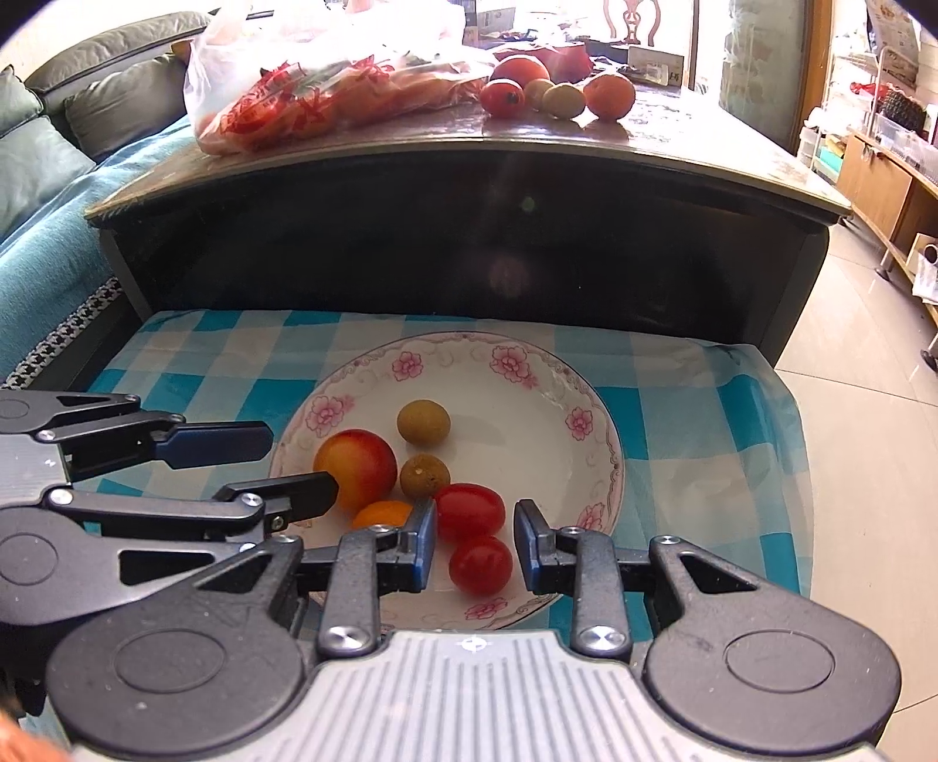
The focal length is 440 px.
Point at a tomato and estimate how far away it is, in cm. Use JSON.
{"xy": [480, 564], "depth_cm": 17.1}
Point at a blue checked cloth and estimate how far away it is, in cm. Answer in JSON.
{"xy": [708, 424], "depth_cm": 23.3}
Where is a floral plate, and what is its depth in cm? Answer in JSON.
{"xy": [532, 432], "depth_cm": 23.6}
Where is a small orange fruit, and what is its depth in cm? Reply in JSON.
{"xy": [610, 94], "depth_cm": 21.3}
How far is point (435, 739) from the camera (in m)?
0.037
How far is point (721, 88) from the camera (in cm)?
159.6
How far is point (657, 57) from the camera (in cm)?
44.3
